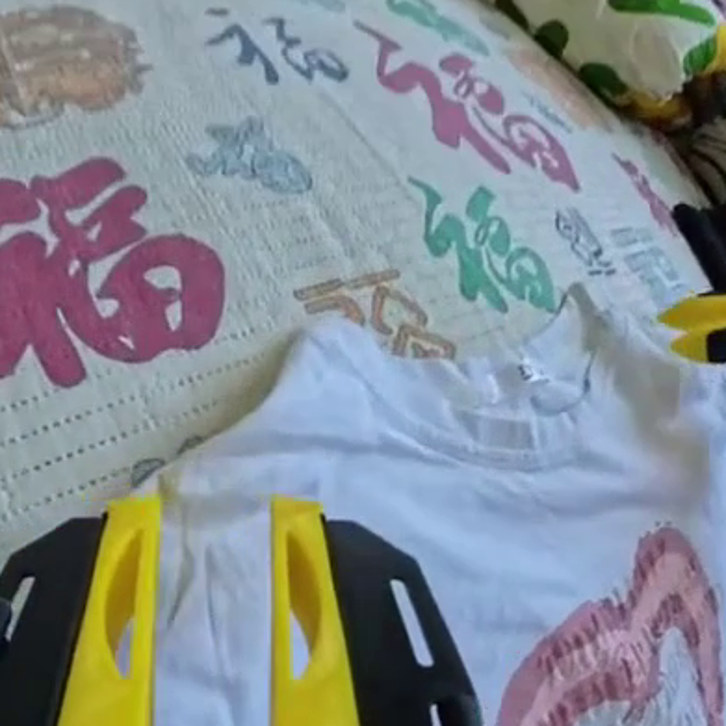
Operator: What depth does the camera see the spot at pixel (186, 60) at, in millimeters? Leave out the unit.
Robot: 297
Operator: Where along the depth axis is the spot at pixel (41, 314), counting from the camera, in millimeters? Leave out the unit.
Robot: 174
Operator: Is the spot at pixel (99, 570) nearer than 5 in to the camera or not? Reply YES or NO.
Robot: YES
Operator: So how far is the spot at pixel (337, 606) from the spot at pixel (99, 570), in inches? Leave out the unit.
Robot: 1.7
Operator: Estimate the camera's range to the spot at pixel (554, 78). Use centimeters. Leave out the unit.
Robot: 62.9
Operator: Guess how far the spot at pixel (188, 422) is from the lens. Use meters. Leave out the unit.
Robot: 0.182
